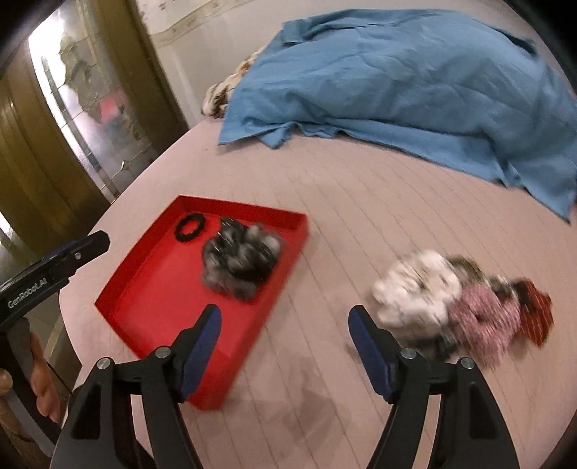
<question>Estimate the camera's range to the point at <360, 274>. Answer in centimeters.</question>
<answer>23.1 centimetres.</answer>
<question>Which object, the point at <438, 235> or the point at <264, 99>, has more distance to the camera?</question>
<answer>The point at <264, 99>.</answer>
<question>What is the distance between the camera and the point at <158, 126>? Answer in centimeters.</question>
<answer>87.0 centimetres.</answer>
